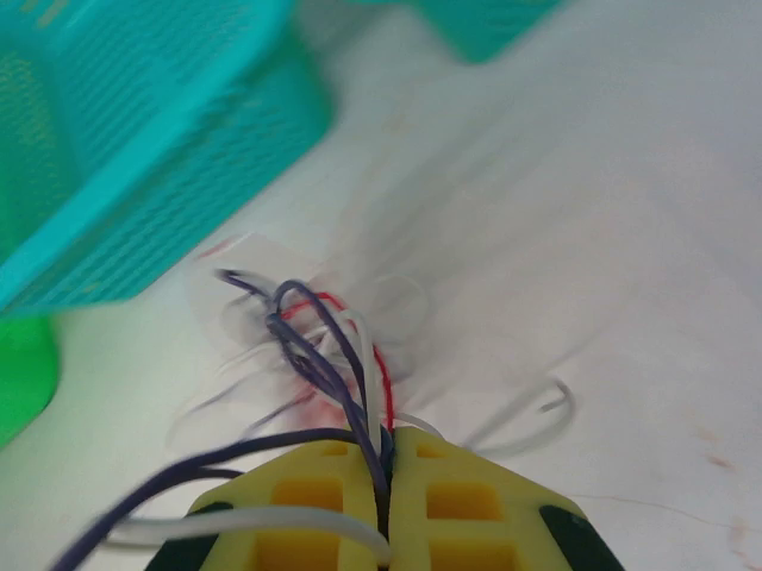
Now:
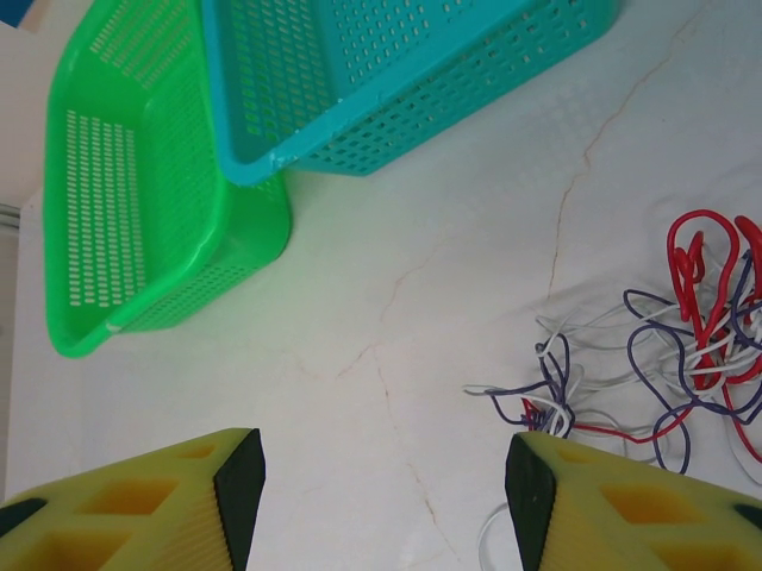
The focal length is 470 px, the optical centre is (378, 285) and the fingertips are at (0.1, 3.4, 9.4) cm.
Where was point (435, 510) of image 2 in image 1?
out of view
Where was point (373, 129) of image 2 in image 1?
[99, 260]
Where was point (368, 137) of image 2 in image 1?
[100, 267]
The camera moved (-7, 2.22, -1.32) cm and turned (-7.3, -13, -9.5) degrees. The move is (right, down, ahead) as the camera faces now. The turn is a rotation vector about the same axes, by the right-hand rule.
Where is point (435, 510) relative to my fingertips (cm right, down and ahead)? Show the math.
In image 1: out of view, so can't triangulate
Depth by eye ≈ 28.1 cm
Right of the camera = (x - centre x) × depth / focal length = (435 - 378) × 28.1 / 470 = 3.4 cm
Down from the camera = (y - centre y) × depth / focal length = (510 - 285) × 28.1 / 470 = 13.5 cm
From the fingertips = (right, down, depth) - fingertips = (3.4, 13.5, 28.1) - (0.1, 3.4, 9.4) = (3.3, 10.1, 18.7) cm
Is that point where the fingertips would close? no
